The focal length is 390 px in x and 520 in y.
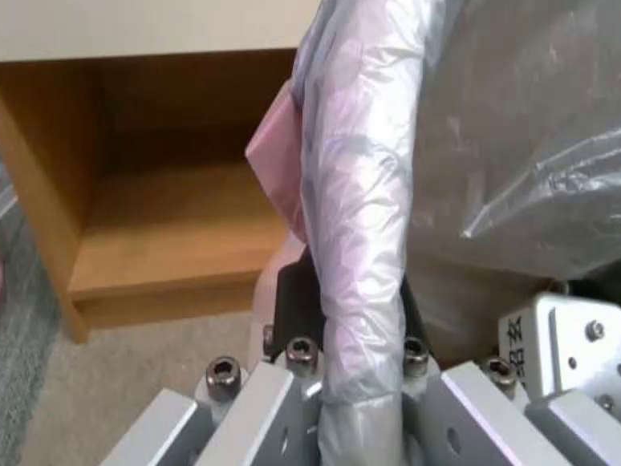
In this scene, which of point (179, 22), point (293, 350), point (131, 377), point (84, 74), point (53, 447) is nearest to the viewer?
point (293, 350)

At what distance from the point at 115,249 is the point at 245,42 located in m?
0.28

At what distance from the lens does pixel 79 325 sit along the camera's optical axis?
477 millimetres

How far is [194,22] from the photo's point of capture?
34.0cm

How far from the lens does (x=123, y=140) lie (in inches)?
25.82

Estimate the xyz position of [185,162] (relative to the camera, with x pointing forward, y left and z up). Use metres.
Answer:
(0.624, 0.200, 0.084)

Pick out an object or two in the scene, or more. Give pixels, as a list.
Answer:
- bag (361, 159)

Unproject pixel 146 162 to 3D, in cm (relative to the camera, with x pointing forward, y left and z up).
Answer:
(61.8, 26.1, 8.4)

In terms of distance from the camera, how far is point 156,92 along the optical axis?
65.7cm

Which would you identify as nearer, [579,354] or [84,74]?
[579,354]

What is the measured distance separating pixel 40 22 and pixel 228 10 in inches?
5.97

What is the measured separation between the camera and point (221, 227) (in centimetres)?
53.5

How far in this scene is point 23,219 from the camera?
2.049 ft

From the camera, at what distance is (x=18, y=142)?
0.37 m

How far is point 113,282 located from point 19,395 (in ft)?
0.47

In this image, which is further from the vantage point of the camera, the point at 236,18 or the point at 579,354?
the point at 236,18

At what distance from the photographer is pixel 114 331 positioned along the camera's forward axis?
500mm

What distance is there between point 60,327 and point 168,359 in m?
0.15
